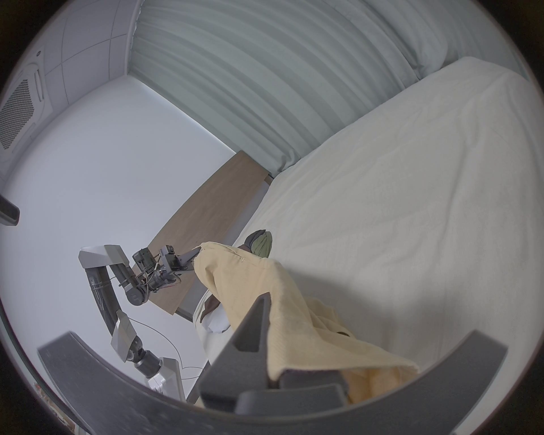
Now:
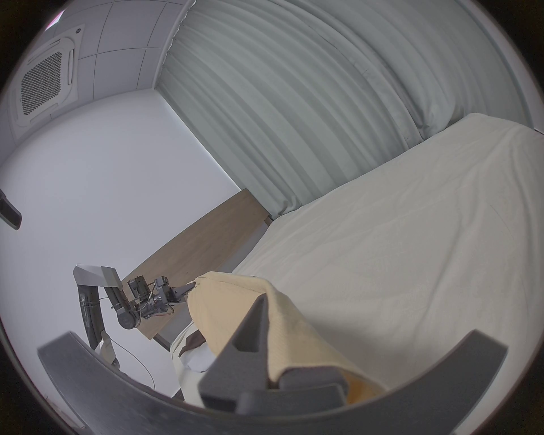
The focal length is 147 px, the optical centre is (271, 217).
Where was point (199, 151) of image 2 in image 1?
[186, 122]
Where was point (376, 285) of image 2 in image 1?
[387, 209]
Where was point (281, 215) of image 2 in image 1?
[281, 171]
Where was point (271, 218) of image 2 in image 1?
[271, 177]
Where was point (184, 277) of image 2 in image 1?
[195, 247]
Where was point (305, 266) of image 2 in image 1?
[310, 209]
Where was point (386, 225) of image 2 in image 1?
[389, 155]
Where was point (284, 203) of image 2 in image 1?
[283, 159]
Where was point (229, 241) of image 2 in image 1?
[233, 204]
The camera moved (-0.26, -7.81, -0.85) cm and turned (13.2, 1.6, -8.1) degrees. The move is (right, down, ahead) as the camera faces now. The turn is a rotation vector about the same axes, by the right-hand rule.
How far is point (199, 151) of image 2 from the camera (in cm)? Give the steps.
In image 1: (186, 122)
Lens distortion: too large to triangulate
Depth ≈ 144.2 cm
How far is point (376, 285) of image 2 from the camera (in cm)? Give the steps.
In image 1: (387, 209)
Lens distortion: too large to triangulate
Depth ≈ 27.7 cm
